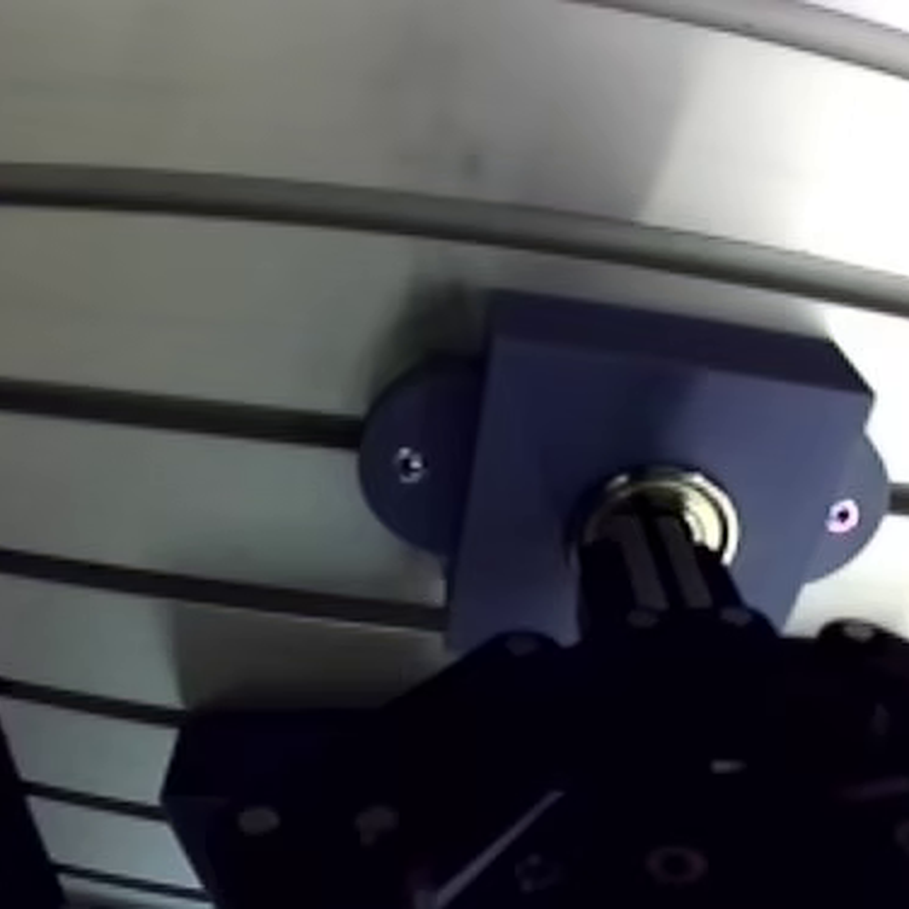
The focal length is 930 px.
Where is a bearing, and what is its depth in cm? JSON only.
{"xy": [668, 489], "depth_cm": 17.3}
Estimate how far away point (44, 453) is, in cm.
20.1
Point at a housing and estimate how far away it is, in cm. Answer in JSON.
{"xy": [649, 412], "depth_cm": 16.8}
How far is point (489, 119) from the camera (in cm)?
16.3
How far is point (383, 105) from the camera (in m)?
0.161
